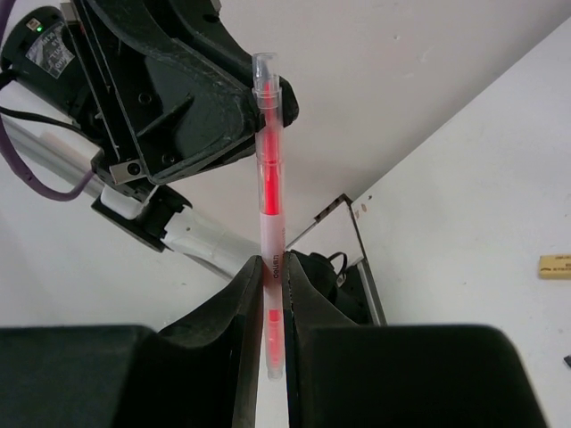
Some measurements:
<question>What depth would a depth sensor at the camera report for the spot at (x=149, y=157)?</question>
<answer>166 mm</answer>
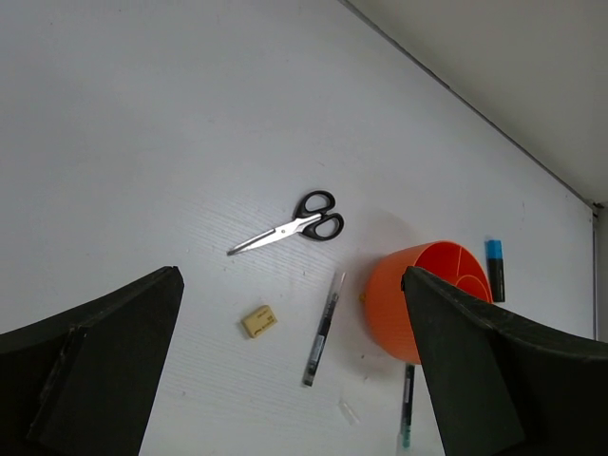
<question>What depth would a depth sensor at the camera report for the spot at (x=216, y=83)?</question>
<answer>435 mm</answer>
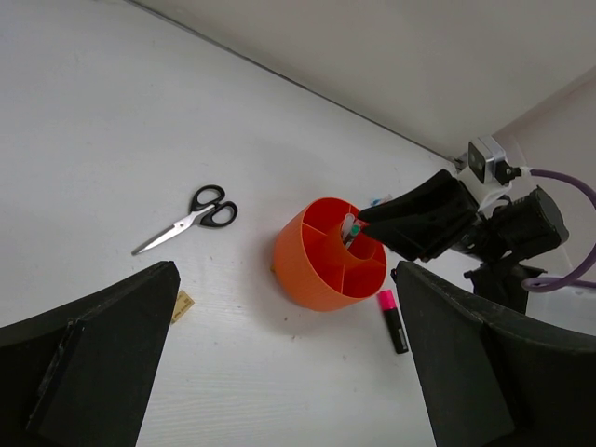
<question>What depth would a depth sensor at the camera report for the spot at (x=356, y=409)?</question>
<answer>501 mm</answer>
